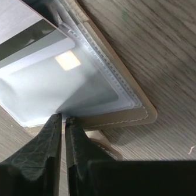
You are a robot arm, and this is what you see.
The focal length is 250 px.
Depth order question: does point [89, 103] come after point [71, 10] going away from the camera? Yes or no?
Yes.
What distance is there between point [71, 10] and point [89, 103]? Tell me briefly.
Between point [71, 10] and point [89, 103], the distance is 5.0 centimetres.
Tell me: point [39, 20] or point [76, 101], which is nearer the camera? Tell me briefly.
Looking at point [39, 20] and point [76, 101], what sits nearer the lens is point [39, 20].
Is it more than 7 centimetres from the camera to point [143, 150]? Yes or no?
Yes.
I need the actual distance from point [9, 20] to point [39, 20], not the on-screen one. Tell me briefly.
The vector from point [9, 20] to point [39, 20] has a length of 1.3 centimetres.
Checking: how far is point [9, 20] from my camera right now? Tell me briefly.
In this image, the depth of point [9, 20] is roughly 9.5 centimetres.
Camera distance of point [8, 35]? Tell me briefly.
From where the picture was taken, point [8, 35] is about 10.3 centimetres away.
